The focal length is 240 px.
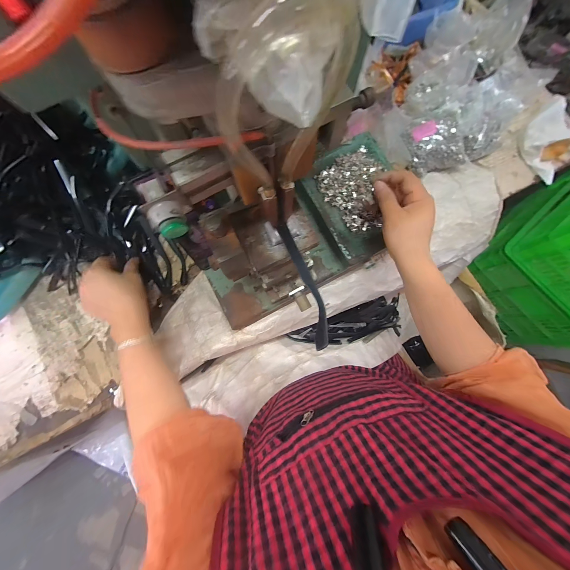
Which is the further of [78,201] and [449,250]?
[449,250]

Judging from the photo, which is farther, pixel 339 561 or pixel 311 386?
pixel 311 386

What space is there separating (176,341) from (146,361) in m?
0.088

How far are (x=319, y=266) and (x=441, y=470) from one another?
0.300 m

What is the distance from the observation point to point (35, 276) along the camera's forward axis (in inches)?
17.63

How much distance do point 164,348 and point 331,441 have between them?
0.315 metres

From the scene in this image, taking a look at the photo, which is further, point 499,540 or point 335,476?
point 335,476

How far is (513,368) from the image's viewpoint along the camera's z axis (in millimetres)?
309

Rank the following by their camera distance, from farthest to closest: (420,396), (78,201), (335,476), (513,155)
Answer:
(513,155)
(78,201)
(420,396)
(335,476)

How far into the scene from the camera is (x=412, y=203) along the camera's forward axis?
326mm

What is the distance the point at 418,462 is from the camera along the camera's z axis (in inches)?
8.36

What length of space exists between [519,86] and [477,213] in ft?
1.327

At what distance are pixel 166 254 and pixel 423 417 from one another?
487mm

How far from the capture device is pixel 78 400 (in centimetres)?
42.7

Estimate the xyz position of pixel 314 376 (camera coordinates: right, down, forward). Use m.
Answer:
(0.049, 0.152, 0.397)

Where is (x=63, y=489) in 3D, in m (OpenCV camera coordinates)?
(-1.184, 1.095, 1.283)

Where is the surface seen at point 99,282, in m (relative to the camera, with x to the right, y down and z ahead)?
(-0.280, -0.004, 0.361)

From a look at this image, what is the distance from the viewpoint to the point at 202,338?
43.6 cm

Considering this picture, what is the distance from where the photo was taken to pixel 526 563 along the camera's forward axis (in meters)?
0.147

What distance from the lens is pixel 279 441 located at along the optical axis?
0.284 metres

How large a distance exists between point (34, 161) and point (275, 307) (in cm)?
46.1

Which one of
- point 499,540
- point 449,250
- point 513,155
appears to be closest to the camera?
point 499,540

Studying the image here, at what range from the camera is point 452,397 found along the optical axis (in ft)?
0.938
